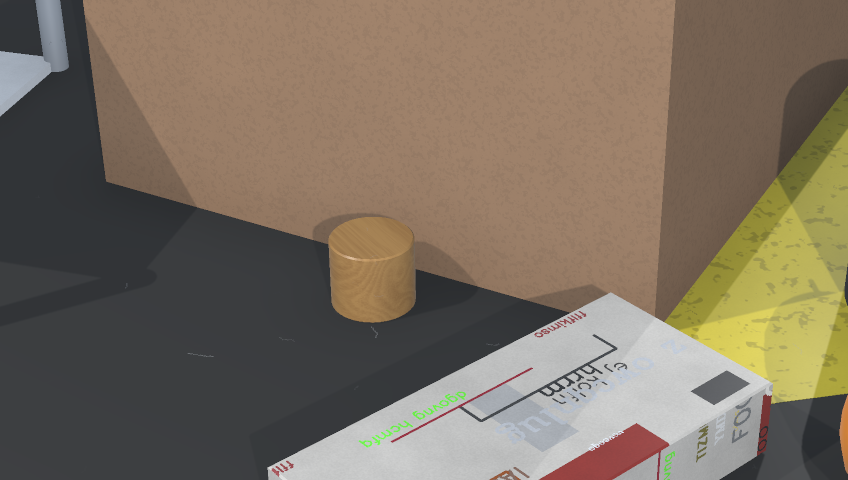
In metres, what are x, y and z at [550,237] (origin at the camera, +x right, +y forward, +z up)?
(0.055, 0.736, 0.001)

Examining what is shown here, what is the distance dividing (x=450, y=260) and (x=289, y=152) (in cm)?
9.2

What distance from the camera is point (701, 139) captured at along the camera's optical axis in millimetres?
726

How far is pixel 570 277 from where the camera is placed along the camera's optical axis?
741 mm

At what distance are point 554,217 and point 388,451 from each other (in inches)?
6.37

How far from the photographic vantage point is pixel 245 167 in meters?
0.808

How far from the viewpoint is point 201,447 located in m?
0.671

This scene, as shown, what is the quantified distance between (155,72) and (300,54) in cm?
8.8

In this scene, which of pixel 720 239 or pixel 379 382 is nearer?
pixel 379 382

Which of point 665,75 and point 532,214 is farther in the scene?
point 532,214

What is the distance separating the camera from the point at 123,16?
0.802 meters

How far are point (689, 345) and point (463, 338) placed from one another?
11.0cm

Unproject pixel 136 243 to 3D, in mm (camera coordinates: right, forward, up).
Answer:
(-138, 808, -2)

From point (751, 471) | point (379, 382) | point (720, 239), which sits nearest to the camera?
point (751, 471)

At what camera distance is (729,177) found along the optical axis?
77.8 centimetres

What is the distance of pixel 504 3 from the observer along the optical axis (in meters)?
0.692

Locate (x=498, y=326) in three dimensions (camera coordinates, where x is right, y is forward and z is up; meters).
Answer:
(0.033, 0.742, -0.038)

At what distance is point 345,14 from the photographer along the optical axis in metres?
0.736

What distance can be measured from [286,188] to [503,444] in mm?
231

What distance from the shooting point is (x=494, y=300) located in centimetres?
76.0

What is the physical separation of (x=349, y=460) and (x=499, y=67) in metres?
0.191

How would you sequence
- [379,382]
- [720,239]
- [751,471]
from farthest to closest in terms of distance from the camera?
1. [720,239]
2. [379,382]
3. [751,471]

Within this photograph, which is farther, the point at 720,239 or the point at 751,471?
the point at 720,239
